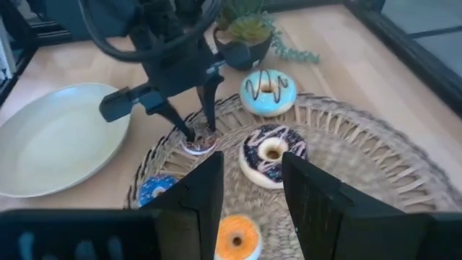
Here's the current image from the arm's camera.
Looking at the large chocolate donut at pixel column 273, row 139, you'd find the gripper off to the left in this shot.
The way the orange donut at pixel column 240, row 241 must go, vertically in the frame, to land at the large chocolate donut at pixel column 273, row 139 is up.
